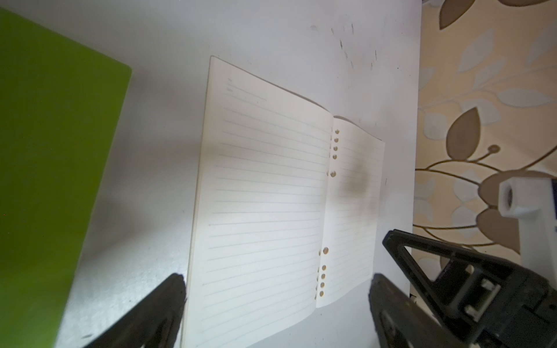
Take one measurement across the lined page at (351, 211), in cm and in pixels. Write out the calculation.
Actual size ≈ 21.7 cm
Opposite edges: (344, 294), (359, 128)
Apparent size = √((359 − 344)² + (294 − 128)²) = 167 px
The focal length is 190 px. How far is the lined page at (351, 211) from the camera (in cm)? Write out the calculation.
Distance from the camera = focal length × actual size ÷ apparent size = 190 × 21.7 ÷ 167 = 24.7 cm
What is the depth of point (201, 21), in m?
0.129
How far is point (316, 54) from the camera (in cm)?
20.6
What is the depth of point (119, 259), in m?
0.107
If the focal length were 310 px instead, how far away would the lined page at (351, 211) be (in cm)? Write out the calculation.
Distance from the camera = focal length × actual size ÷ apparent size = 310 × 21.7 ÷ 167 = 40.3 cm
